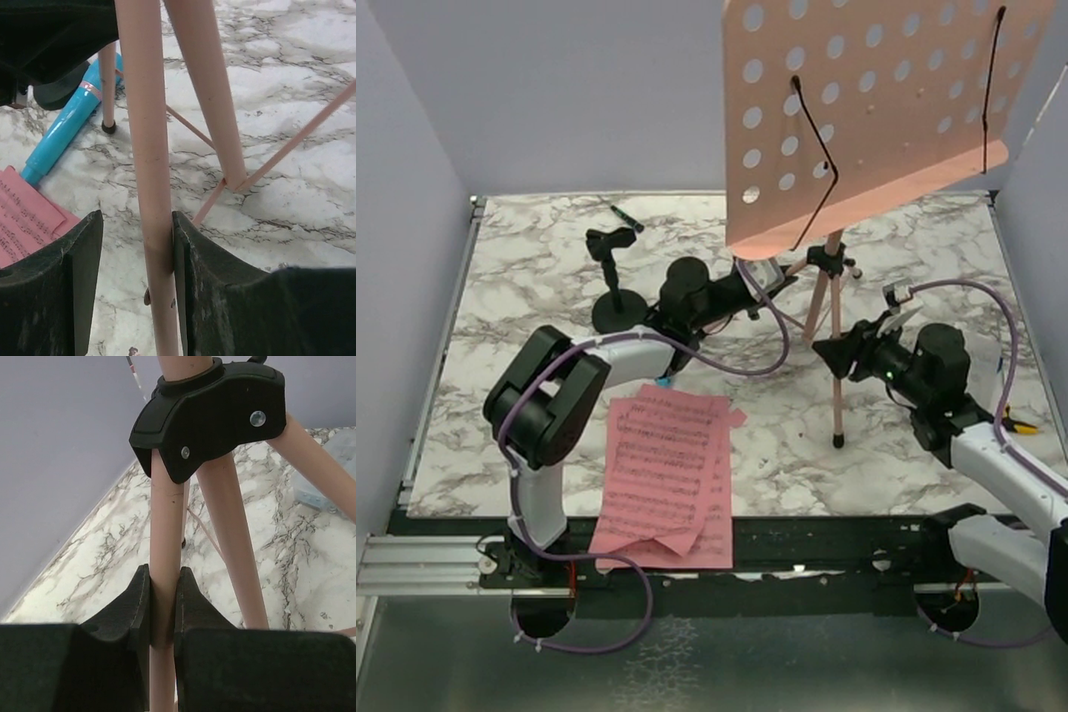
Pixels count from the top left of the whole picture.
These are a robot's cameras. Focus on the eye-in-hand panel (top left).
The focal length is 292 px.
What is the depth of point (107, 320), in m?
0.287
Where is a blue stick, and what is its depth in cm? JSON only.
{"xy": [73, 118], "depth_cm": 40.0}
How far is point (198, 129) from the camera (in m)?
0.336
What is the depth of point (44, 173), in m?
0.397
